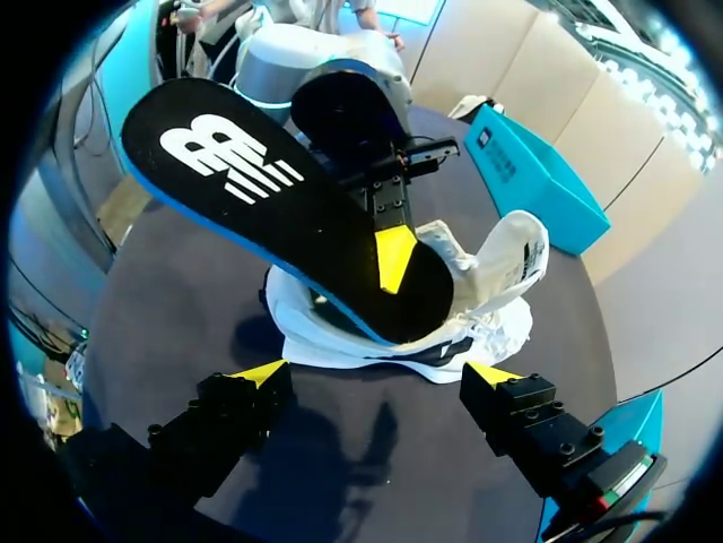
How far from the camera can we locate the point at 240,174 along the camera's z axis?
64 millimetres

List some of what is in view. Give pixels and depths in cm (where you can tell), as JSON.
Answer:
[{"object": "shoe", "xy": [486, 273]}, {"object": "insole", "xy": [261, 192], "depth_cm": 7.1}]

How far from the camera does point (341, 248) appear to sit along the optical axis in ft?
0.361

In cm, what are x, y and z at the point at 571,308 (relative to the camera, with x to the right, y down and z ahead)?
(38.7, 6.0, 35.7)

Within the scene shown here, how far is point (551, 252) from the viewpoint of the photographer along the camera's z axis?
427 mm

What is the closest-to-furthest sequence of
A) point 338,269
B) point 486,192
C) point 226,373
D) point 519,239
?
point 338,269, point 519,239, point 226,373, point 486,192

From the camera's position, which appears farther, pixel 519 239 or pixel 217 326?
pixel 217 326

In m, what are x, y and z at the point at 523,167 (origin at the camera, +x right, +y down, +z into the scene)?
(0.277, -0.209, 0.354)

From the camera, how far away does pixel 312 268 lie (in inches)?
3.52

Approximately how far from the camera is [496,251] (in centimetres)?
16.9

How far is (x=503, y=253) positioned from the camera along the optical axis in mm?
164

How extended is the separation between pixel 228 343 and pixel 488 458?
1.016 feet

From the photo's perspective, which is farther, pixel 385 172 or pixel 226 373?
pixel 226 373

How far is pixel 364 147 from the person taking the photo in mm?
161

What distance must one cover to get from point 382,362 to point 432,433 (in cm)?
9.4

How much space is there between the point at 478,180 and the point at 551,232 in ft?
0.666

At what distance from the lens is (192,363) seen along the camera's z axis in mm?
172

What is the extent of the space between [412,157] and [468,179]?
0.370 metres
